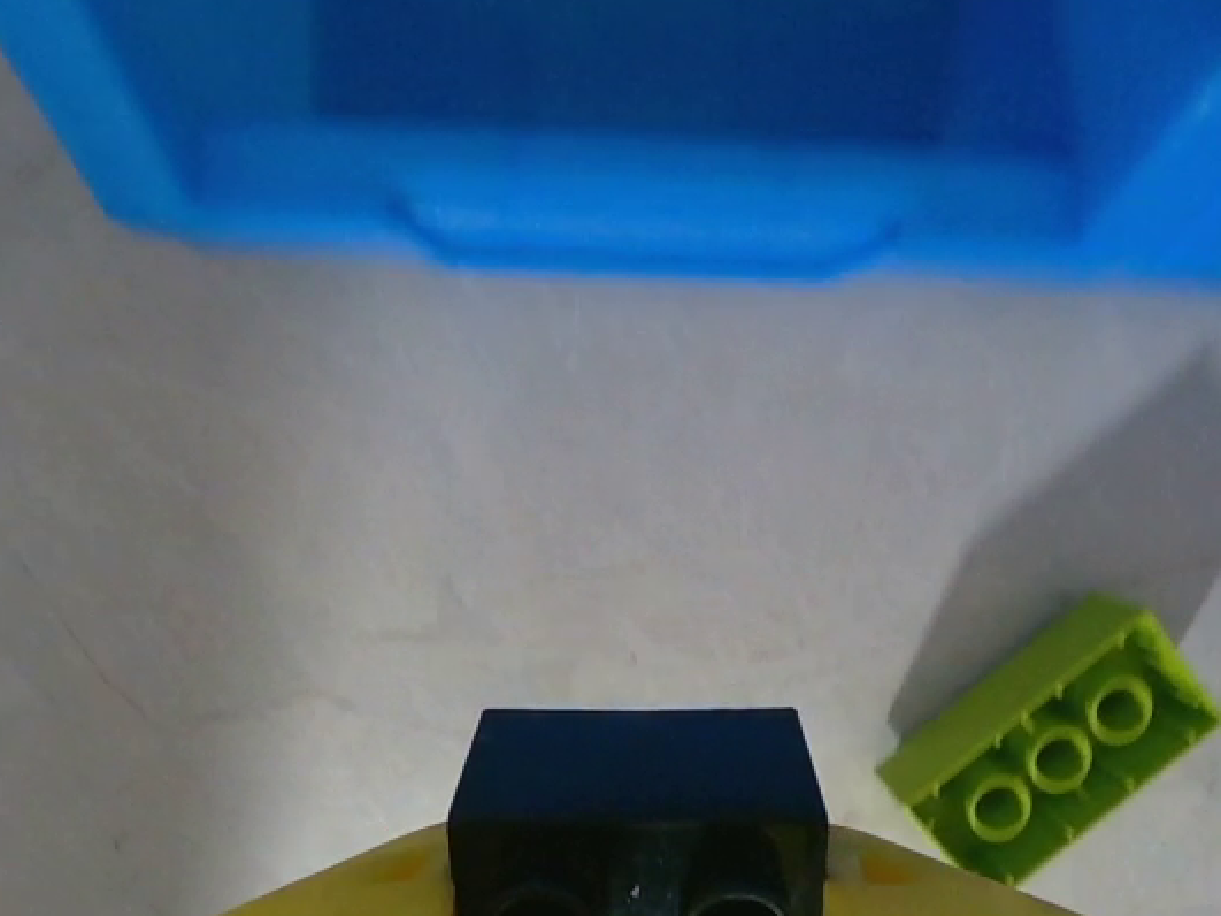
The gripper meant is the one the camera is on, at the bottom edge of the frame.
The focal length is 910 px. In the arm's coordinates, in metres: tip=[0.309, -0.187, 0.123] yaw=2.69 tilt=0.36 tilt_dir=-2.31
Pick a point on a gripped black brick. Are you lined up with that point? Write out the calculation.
Gripped black brick: pixel (635, 871)
Where the gripper would land: (640, 881)
Offset right in the image ≈ -0.002 m
Offset up in the image ≈ 0.009 m
Image right, in the arm's axes = (cos(yaw), sin(yaw)) = (cos(2.69), sin(2.69)) = (-0.900, 0.436)
Image up, in the arm's axes = (-sin(yaw), cos(yaw)) = (-0.436, -0.900)
Move = offset right × image right + offset up × image up = -0.002 × (-0.900, 0.436) + 0.009 × (-0.436, -0.900) = (-0.002, -0.009) m
Target = tip + move = (0.309, -0.187) + (-0.002, -0.009) = (0.307, -0.196) m
Length of the move = √((-0.002)² + (-0.009)²) = 0.009 m
Lined up (within 0.02 m)? 0.009 < 0.02, so yes
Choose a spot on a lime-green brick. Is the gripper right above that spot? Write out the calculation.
Lime-green brick: pixel (1054, 737)
Where the gripper would land: (640, 881)
Offset right in the image ≈ 0.095 m
Offset up in the image ≈ -0.017 m, after correcting for the viewing angle (in raw pixels, the point is above the landing spot)
Image right, in the arm's axes = (cos(yaw), sin(yaw)) = (cos(2.69), sin(2.69)) = (-0.900, 0.436)
Image up, in the arm's axes = (-sin(yaw), cos(yaw)) = (-0.436, -0.900)
Move = offset right × image right + offset up × image up = 0.095 × (-0.900, 0.436) + (-0.017) × (-0.436, -0.900) = (-0.078, 0.057) m
Target = tip + move = (0.309, -0.187) + (-0.078, 0.057) = (0.231, -0.130) m
Length of the move = √((-0.078)² + 0.057²) = 0.097 m
Lined up (within 0.02 m)? 0.097 ≥ 0.02, so no
